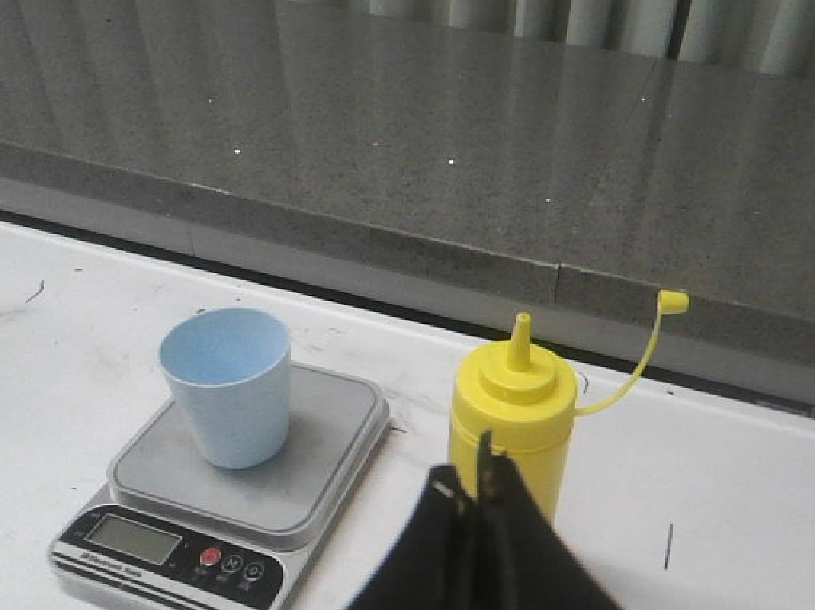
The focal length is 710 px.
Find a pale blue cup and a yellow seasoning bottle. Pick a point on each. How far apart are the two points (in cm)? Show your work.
Pale blue cup: pixel (224, 356), depth ≈ 45.1 cm
Yellow seasoning bottle: pixel (515, 388), depth ≈ 34.0 cm
Offset across the image ≈ 17.5 cm
Depth offset = 45.1 - 34.0 = 11.1 cm
Straight-line distance = √(offset across the image² + depth offset²) = √(17.5² + 11.1²) = 20.7 cm
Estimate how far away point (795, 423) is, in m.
0.57
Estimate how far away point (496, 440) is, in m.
0.35
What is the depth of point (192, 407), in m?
0.41
